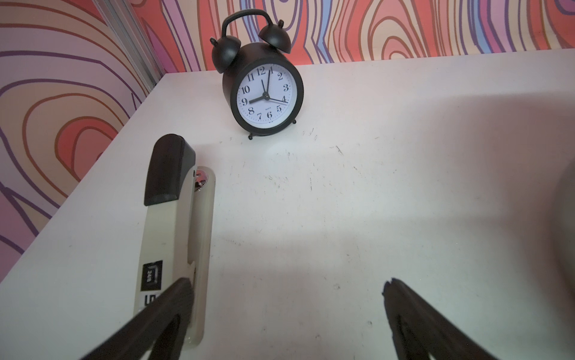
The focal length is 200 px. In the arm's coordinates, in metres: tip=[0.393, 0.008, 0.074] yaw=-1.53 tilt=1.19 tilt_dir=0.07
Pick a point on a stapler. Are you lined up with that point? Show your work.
Stapler: pixel (173, 217)
Where the gripper would land if lowered straight down: (295, 316)
Offset right in the picture ≈ -0.084 m
Offset up in the picture ≈ 0.049 m
Picture right, in the arm's axes = (cos(yaw), sin(yaw)) = (cos(-1.53), sin(-1.53)) = (0.041, -0.999)
Picture up, in the arm's axes = (-sin(yaw), cos(yaw)) = (0.999, 0.041)
Move = offset right × picture right + offset up × picture up = -0.084 × (0.041, -0.999) + 0.049 × (0.999, 0.041) = (0.046, 0.086) m
New position = tip + move = (0.393, 0.008) + (0.046, 0.086) = (0.439, 0.094) m
Length of the move = √(0.046² + 0.086²) = 0.098 m
Lined up (within 0.02 m)? 0.098 ≥ 0.02, so no
